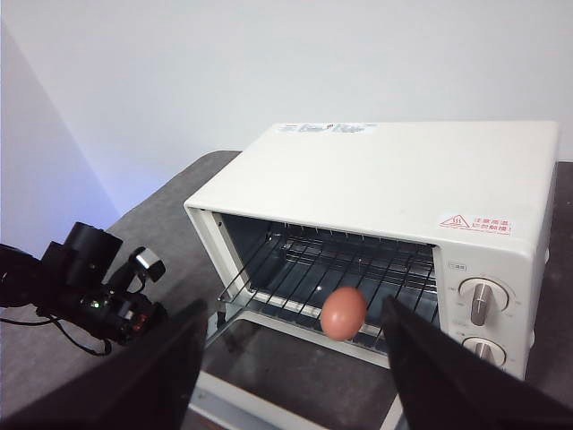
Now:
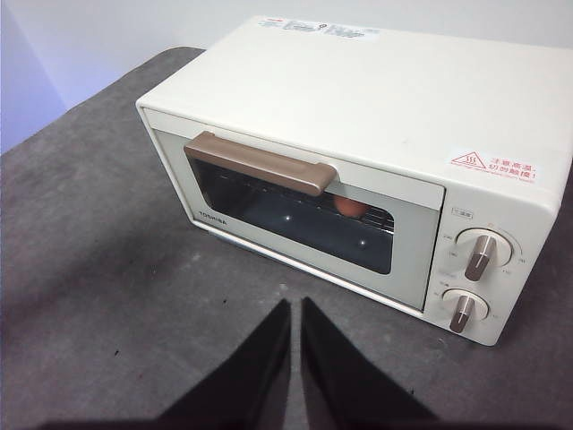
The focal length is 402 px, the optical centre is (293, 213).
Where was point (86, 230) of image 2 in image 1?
hidden
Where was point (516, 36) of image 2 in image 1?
[506, 109]
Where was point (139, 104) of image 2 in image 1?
[186, 205]
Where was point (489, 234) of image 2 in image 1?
[484, 282]
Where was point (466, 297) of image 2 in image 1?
[482, 344]
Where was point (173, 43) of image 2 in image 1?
[209, 149]
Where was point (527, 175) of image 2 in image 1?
[504, 229]
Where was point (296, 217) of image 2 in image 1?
[324, 287]
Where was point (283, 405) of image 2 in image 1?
on the gripper
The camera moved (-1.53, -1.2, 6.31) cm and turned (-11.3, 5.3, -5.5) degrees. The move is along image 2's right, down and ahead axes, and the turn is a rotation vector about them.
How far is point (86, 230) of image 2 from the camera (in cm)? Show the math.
Same point in image 1: hidden, so can't triangulate
Depth by eye ≈ 56.1 cm
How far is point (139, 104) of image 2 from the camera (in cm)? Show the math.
Same point in image 1: (186, 205)
Lens distortion: small
Without the rotation = (186, 205) rotated by (11.3, -5.3, 5.5) degrees = (147, 110)
Disparity in x = 147 − 139 = 8 px, too small to triangulate
Depth by eye ≈ 39.5 cm
